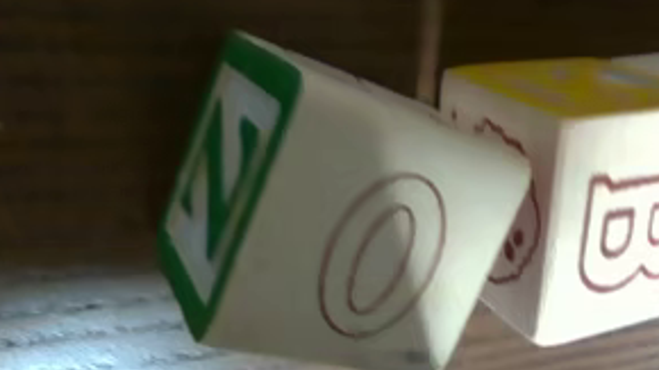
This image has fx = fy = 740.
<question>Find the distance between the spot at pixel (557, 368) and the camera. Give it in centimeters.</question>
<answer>Depth: 13.9 centimeters.</answer>
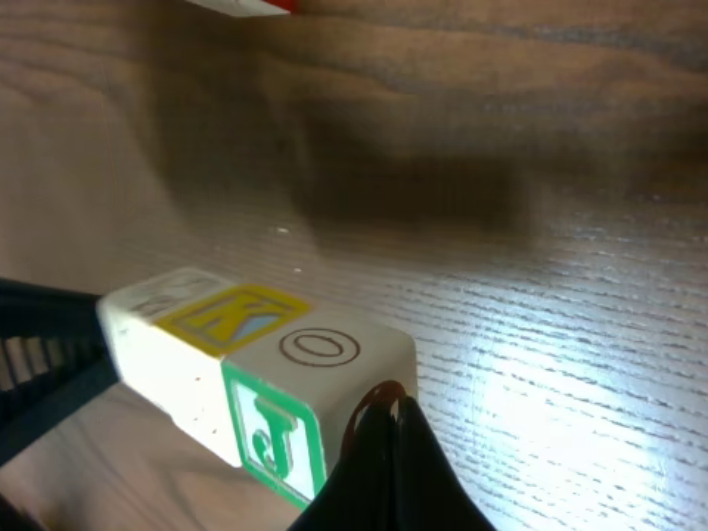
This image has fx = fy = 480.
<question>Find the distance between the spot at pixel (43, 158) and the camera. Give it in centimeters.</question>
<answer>Depth: 31.1 centimeters.</answer>
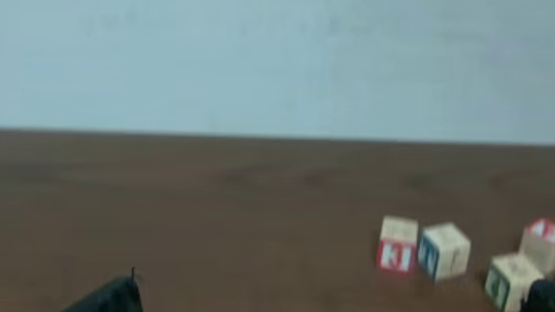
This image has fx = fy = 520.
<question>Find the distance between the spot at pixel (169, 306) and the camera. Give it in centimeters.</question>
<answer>Depth: 39.6 centimeters.</answer>
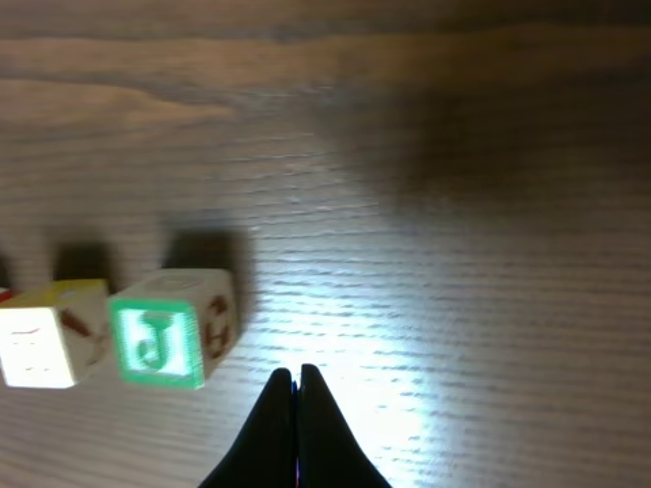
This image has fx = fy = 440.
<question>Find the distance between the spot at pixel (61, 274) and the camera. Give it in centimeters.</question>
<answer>Depth: 17.0 centimeters.</answer>
